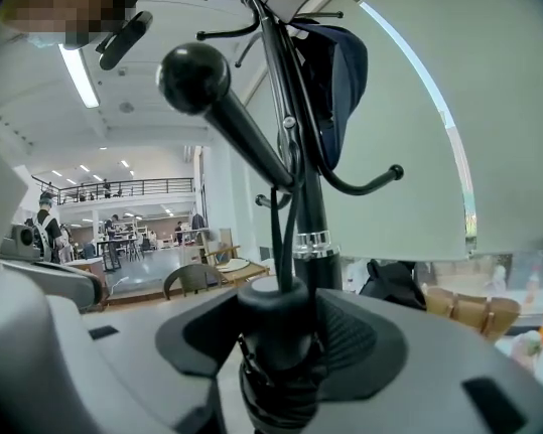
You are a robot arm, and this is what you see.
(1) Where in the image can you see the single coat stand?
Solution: column 310, row 210
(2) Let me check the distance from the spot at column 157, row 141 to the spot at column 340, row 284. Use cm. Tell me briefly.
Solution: Roughly 322.2 centimeters in a straight line.
